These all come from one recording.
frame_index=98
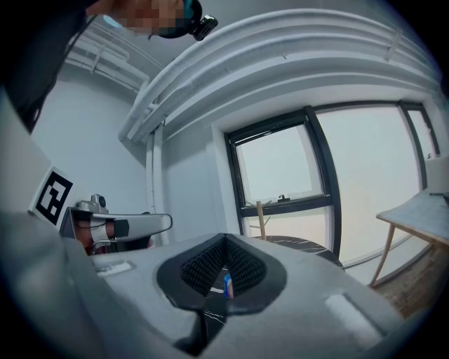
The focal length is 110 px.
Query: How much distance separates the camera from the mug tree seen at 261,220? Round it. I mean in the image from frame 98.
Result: ~45 cm.
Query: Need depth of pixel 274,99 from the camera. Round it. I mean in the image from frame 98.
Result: ~70 cm.
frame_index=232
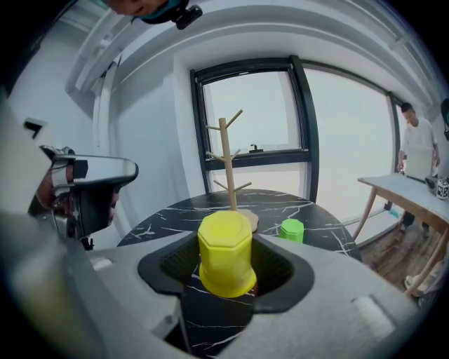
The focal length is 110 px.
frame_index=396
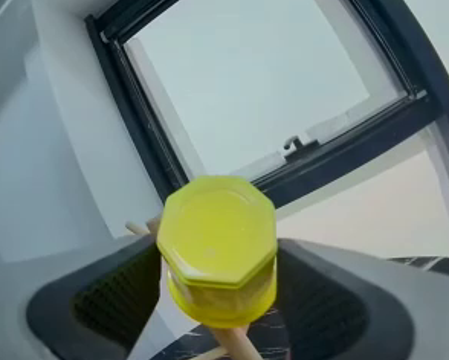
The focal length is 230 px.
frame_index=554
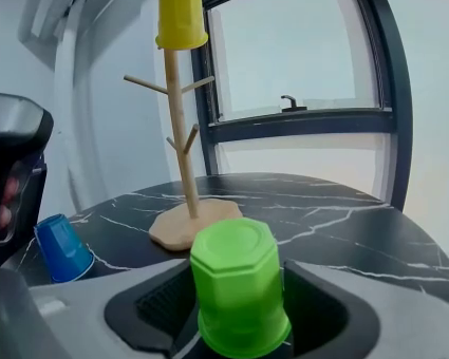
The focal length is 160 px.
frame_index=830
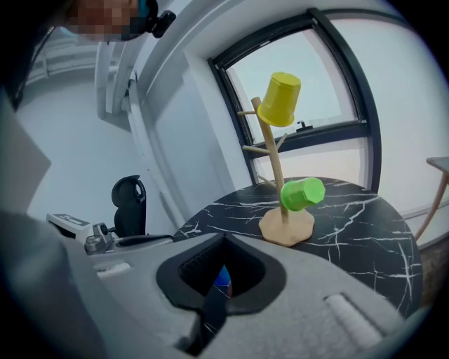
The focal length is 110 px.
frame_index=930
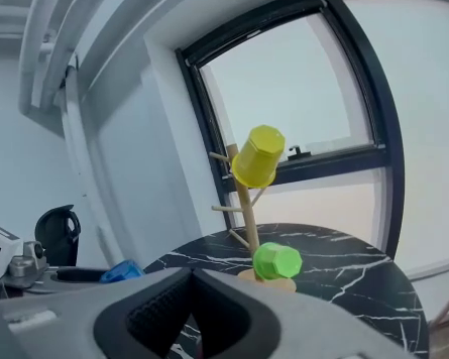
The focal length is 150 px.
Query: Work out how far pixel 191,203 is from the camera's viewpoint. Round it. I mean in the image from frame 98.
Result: ~100 cm.
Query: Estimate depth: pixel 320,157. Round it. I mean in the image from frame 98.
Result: ~75 cm.
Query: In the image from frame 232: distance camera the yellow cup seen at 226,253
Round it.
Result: ~8 cm.
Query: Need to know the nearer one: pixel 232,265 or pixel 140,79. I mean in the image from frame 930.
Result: Pixel 232,265.
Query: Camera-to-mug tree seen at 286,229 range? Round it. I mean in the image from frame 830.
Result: ~25 cm.
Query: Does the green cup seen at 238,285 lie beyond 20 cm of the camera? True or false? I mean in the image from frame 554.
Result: False.
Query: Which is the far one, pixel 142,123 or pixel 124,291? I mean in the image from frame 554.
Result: Pixel 142,123.
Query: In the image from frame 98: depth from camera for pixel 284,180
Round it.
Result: ~96 cm.
